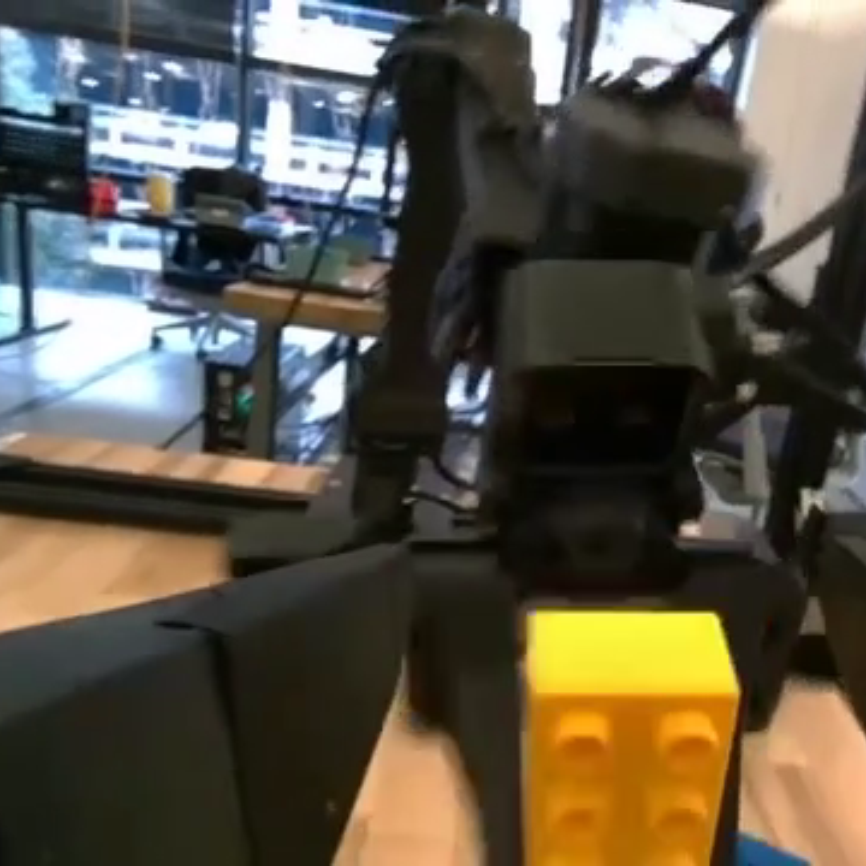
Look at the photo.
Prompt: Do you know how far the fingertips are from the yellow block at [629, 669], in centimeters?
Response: 1.3 cm, roughly.

